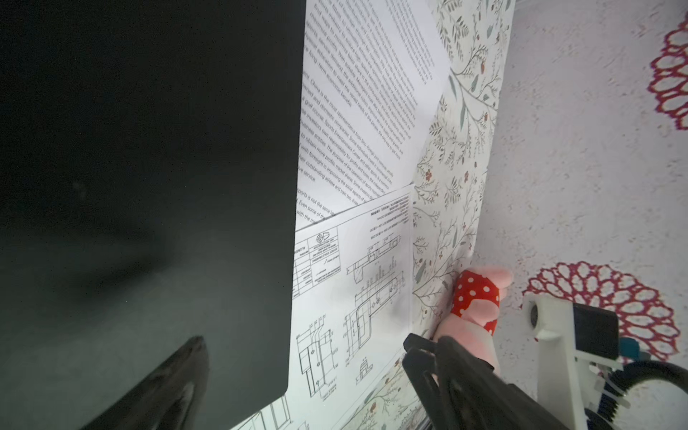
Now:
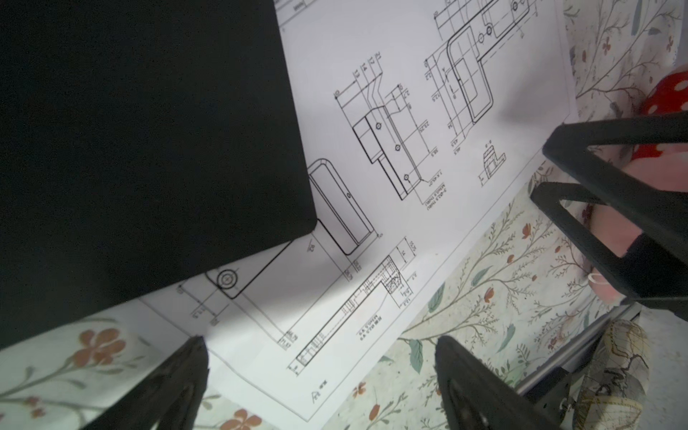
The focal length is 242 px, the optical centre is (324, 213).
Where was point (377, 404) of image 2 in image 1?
out of view
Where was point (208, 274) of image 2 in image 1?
out of view
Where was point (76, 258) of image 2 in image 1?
out of view
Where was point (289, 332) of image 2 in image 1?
out of view
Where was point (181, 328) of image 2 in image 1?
out of view
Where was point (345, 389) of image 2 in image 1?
out of view
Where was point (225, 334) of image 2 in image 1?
out of view
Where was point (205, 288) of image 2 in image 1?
out of view
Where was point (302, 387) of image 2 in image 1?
out of view
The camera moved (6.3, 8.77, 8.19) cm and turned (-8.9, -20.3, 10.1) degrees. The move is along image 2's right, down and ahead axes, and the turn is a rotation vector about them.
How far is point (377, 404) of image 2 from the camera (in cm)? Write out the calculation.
Match in image 1: out of view, so can't triangulate
Depth ≈ 15.9 cm
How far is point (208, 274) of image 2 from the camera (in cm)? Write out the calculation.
Match in image 1: out of view, so can't triangulate
Depth ≈ 10.0 cm
